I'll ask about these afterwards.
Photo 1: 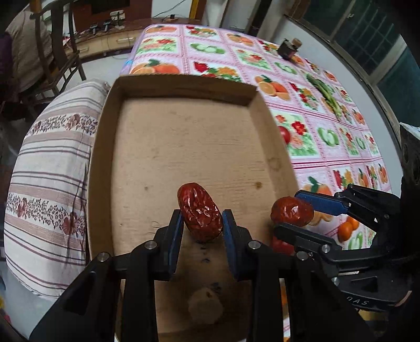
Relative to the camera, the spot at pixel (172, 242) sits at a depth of 0.082 m.
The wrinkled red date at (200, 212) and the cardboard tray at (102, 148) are 0.114 m apart.
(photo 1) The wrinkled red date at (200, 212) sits 0.109 m from the camera.
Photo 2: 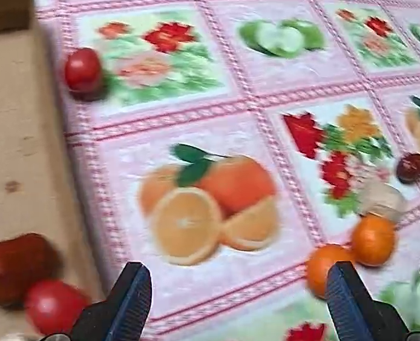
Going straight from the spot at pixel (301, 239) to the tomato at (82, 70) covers 0.179 m.
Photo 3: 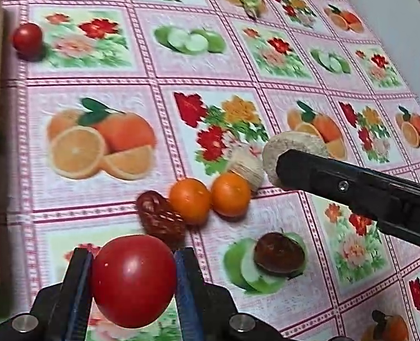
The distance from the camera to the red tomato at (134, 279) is 0.103 m.
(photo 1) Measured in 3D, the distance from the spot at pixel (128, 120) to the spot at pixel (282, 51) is 0.540 m.
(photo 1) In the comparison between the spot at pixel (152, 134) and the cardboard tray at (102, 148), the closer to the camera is the cardboard tray at (102, 148).
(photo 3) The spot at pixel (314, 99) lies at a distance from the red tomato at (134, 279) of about 0.373 m.
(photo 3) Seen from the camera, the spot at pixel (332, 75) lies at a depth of 0.472 m.
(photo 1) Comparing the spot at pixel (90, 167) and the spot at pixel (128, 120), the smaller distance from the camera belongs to the spot at pixel (90, 167).
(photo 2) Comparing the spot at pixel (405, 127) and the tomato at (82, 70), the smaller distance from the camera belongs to the tomato at (82, 70).
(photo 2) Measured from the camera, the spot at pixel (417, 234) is 0.261 m away.
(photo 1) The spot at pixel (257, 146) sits 0.215 m from the camera.
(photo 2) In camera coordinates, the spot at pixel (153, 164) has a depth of 0.235 m.
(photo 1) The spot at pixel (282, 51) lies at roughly 0.380 m from the camera.
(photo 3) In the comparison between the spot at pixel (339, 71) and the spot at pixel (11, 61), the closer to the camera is the spot at pixel (11, 61).
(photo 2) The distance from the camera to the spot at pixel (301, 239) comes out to 0.236 m.
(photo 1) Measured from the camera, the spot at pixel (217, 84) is 0.204 m away.
